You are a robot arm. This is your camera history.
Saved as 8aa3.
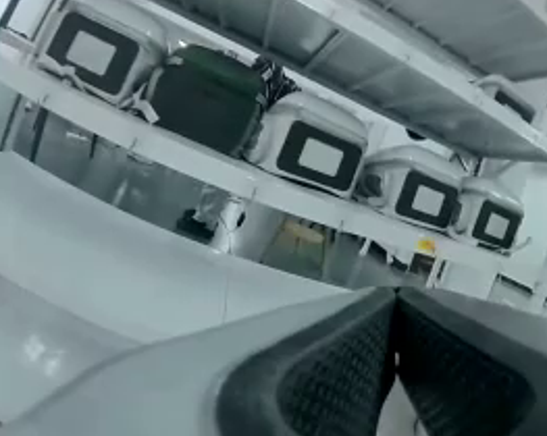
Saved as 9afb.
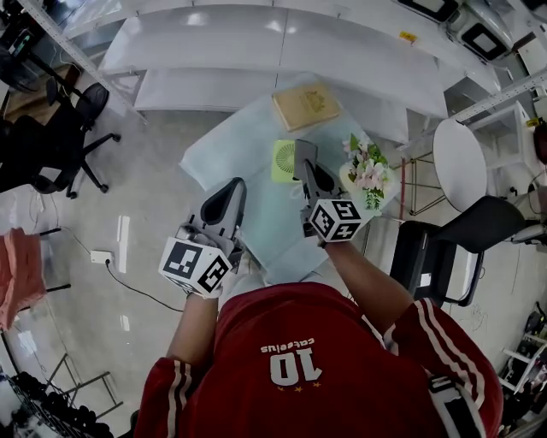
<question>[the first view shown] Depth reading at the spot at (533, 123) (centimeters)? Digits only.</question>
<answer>95.3</answer>
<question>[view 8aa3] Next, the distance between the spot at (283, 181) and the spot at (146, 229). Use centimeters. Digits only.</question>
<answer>65.4</answer>
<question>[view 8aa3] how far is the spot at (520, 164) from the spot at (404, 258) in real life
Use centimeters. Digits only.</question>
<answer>241.1</answer>
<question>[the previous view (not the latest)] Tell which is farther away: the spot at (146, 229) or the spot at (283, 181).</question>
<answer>spot at (146, 229)</answer>
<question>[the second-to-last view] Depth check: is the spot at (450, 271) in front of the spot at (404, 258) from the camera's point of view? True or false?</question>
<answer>true</answer>
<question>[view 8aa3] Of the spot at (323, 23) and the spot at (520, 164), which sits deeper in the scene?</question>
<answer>spot at (520, 164)</answer>
